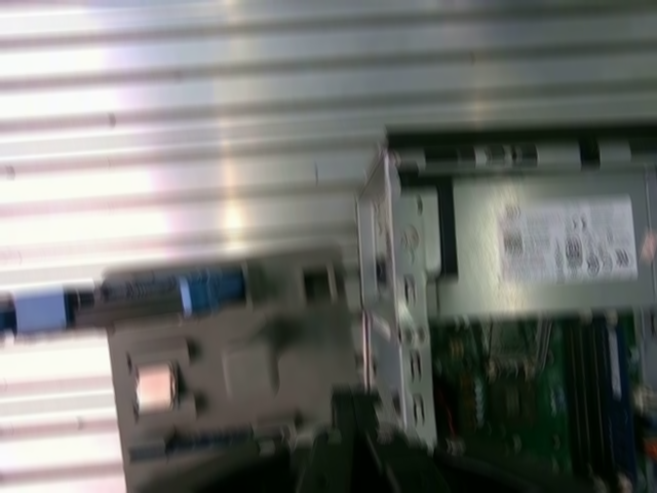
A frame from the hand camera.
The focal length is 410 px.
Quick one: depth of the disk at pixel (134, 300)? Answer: Around 0.221 meters.
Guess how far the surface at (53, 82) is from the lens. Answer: Roughly 0.382 meters.
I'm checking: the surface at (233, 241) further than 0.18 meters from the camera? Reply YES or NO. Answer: YES
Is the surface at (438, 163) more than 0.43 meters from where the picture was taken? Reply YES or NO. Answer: NO
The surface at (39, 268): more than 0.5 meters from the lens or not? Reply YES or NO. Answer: NO
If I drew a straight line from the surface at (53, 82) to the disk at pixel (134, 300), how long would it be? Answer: 0.291 meters or so.
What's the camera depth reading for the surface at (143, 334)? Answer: The surface at (143, 334) sits about 0.363 meters away.
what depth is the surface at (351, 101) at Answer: Somewhere near 0.386 meters.
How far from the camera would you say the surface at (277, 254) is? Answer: Its depth is about 0.372 meters.
